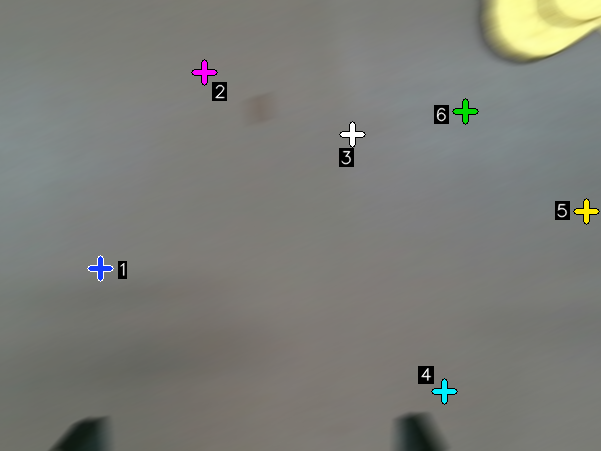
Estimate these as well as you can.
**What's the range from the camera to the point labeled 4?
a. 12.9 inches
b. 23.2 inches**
b

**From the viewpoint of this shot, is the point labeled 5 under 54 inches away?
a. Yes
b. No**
a

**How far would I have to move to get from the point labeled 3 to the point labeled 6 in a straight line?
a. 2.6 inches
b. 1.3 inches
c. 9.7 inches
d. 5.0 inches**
d

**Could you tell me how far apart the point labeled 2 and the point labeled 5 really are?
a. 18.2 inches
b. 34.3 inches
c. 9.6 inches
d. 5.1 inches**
a

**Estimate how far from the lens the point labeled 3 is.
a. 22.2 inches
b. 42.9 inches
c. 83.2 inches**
a

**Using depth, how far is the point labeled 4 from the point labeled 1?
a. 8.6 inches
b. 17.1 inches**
b

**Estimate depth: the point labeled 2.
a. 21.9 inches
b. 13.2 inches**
a

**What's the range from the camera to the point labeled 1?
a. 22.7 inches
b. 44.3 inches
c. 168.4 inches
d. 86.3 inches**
a

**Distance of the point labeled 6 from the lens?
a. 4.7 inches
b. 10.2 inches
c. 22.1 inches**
c

